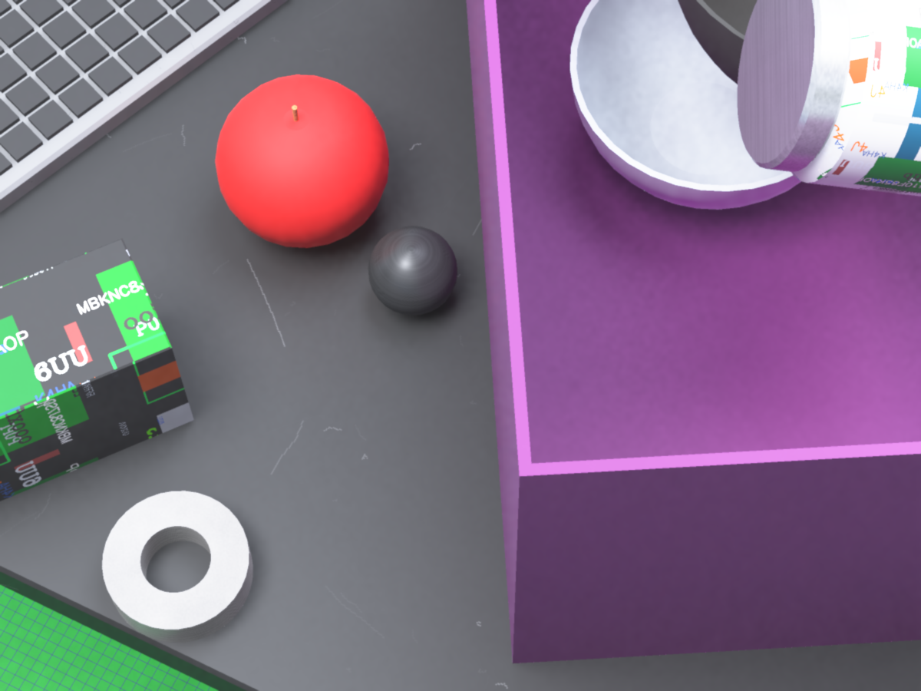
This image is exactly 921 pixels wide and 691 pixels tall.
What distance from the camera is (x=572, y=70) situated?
1016 millimetres

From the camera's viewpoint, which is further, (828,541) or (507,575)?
(507,575)

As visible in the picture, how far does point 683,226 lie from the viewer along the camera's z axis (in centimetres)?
104.8

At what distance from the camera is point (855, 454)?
2.489ft

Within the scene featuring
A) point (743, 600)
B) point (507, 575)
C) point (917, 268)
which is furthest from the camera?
point (917, 268)

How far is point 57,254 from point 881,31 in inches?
17.23

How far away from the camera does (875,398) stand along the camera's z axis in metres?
1.006

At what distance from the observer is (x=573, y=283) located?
3.393 feet

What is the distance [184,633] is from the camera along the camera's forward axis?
950 mm

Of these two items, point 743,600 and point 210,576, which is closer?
point 743,600

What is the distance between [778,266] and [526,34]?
18.2cm

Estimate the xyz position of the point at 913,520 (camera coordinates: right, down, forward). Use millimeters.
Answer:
(175, 68, 819)

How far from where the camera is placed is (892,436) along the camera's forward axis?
0.997 m

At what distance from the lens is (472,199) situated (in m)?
1.059

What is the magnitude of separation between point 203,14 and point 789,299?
13.06 inches

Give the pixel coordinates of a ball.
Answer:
[412,270]

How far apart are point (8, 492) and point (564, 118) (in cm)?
33.2

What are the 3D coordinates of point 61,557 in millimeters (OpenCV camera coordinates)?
(-183, 97, 979)
